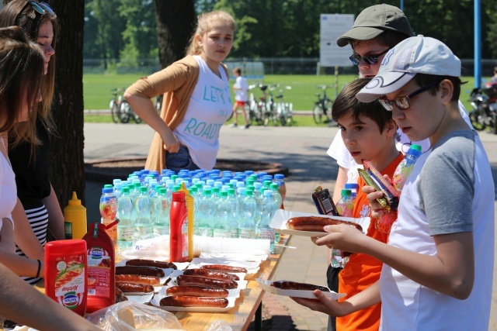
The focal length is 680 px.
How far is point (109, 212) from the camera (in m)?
4.09
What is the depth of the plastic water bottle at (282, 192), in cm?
464.1
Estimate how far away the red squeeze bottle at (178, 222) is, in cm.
360.5
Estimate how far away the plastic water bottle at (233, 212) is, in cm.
411.3
